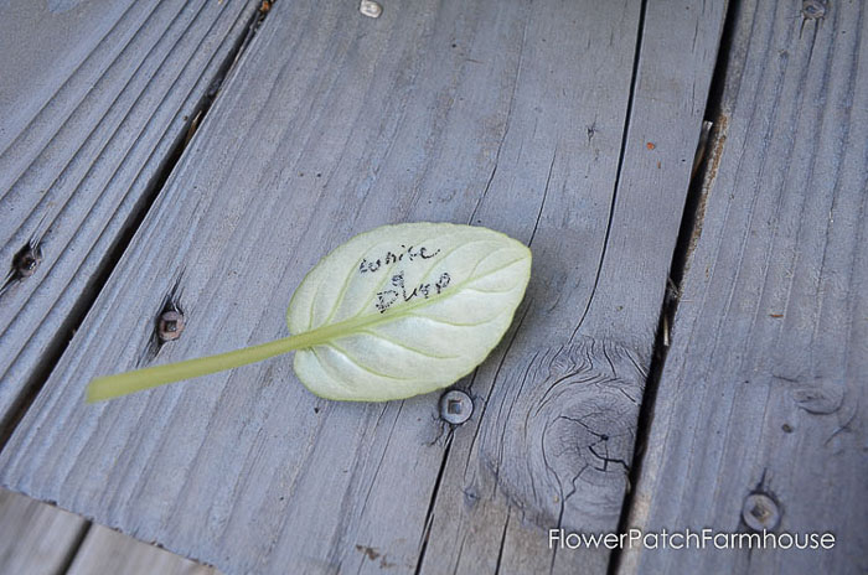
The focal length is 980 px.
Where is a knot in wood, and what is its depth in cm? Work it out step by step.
Position in the image: (566, 431)
Endpoints: (541, 523), (593, 340)
Size in the image = √((593 − 541)² + (523 − 340)²) = 190 px
Physical size ≈ 4.8 cm
Depth = focal length × physical size ÷ size in the image = 980 × 4.8 ÷ 190 = 24.8 cm
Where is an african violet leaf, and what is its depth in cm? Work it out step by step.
Position in the image: (382, 316)
Endpoints: (88, 398), (527, 272)
Size in the image = √((527 − 88)² + (398 − 272)²) = 457 px
Physical size ≈ 11.4 cm
Depth = focal length × physical size ÷ size in the image = 980 × 11.4 ÷ 457 = 24.4 cm
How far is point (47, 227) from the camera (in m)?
0.269
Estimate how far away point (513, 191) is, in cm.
27.4
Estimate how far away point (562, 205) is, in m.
0.272
